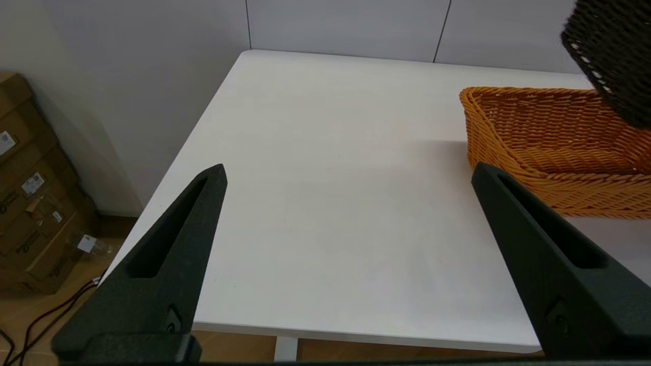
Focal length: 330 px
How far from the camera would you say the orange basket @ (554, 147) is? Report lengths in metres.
approximately 0.476 m
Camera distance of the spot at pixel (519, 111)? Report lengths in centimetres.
approximately 44.5 cm
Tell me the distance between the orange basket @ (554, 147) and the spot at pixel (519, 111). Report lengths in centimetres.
approximately 8.8 cm
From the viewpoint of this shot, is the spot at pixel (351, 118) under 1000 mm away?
yes
